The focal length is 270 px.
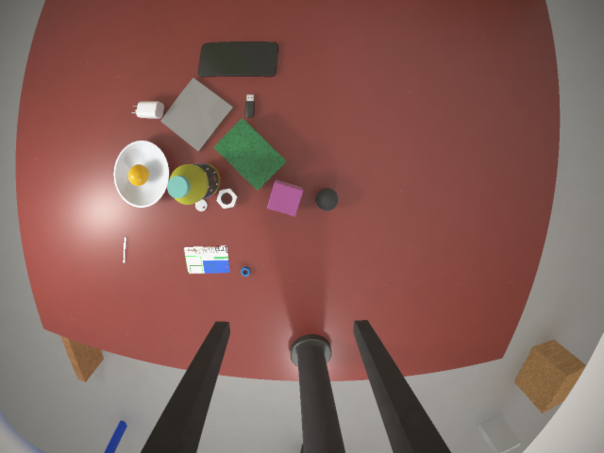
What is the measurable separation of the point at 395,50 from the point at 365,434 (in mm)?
2342

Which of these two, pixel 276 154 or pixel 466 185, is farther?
pixel 466 185

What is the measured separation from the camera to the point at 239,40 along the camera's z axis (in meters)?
0.40

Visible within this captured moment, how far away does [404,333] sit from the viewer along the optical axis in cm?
56.4

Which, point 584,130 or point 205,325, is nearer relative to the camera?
point 205,325

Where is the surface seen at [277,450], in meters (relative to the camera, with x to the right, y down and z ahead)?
(-0.192, 1.789, 1.655)

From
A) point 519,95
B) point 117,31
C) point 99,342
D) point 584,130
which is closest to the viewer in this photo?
point 117,31

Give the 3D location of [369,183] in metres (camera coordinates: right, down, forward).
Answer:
(0.122, -0.078, 0.480)

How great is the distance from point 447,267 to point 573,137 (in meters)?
1.95

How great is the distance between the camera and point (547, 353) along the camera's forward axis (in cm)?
147.2

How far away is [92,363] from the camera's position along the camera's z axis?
1.23 metres

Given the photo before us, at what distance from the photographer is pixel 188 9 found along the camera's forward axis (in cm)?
37.7

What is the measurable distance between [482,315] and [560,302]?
204.5 cm

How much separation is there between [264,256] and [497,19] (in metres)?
0.78

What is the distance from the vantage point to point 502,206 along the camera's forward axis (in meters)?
0.51

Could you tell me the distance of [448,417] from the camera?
5.624 ft

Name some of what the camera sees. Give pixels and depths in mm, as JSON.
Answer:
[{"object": "key", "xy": [201, 205], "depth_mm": 467}, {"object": "block", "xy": [285, 197], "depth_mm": 416}, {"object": "nut", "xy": [223, 202], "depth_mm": 460}, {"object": "ball", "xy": [327, 199], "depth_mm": 442}, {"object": "bottle", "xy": [193, 182], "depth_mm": 354}, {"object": "sponge", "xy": [249, 154], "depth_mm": 419}]

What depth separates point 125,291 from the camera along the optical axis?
501mm
